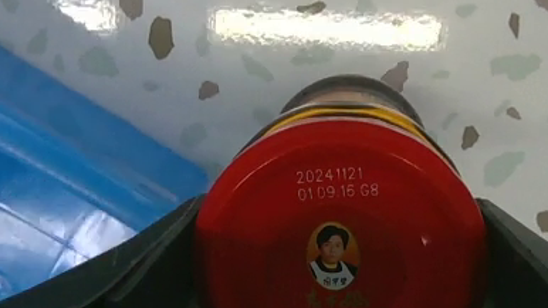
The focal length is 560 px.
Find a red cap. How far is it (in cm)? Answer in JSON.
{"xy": [340, 263], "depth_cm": 11.8}
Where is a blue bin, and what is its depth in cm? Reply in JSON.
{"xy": [14, 179], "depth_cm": 27.6}
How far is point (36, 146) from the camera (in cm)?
16.8
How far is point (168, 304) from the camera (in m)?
0.111
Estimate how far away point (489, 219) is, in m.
0.124
